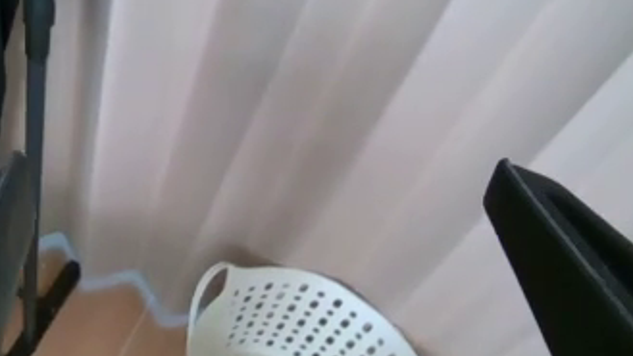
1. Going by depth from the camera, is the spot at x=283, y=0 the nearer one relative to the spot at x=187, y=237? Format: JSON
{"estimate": true}
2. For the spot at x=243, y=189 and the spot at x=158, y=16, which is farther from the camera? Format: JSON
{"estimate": "spot at x=243, y=189"}
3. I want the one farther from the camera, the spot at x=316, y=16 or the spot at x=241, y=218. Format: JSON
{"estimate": "spot at x=241, y=218"}
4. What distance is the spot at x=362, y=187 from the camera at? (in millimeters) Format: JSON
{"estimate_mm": 978}
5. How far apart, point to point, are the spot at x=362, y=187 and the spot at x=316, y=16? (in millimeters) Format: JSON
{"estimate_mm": 289}
